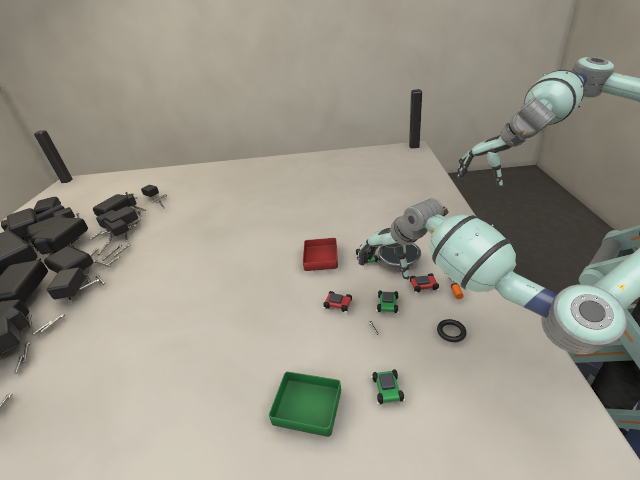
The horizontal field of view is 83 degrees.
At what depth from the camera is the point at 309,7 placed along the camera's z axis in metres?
2.511

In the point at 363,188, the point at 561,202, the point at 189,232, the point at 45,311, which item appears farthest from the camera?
the point at 561,202

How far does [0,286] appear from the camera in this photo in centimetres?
111.1

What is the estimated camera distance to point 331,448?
0.702 meters

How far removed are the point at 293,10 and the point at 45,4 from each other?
1728 mm

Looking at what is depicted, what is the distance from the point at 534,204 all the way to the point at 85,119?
358.7 centimetres

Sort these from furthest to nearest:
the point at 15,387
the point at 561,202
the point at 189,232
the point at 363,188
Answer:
1. the point at 561,202
2. the point at 363,188
3. the point at 189,232
4. the point at 15,387

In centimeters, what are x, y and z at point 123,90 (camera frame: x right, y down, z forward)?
(-154.3, -117.4, 283.5)

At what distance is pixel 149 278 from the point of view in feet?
3.979

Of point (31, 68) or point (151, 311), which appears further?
point (31, 68)

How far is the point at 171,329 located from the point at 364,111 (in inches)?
95.38

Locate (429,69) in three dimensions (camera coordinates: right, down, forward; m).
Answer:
(0.828, -1.289, 2.729)

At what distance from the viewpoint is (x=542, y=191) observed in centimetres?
277.8

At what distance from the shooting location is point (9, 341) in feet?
3.142

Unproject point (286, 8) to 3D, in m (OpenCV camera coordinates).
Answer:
(-0.233, -1.613, 2.516)

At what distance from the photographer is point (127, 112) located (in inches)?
115.40

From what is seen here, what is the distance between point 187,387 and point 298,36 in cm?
253.9

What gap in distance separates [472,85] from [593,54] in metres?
0.746

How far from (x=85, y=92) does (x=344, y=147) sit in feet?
6.906

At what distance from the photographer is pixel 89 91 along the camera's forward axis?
2841 mm

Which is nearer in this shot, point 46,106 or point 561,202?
point 561,202

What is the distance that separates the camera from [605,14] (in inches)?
87.77

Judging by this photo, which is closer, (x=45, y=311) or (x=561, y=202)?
(x=45, y=311)
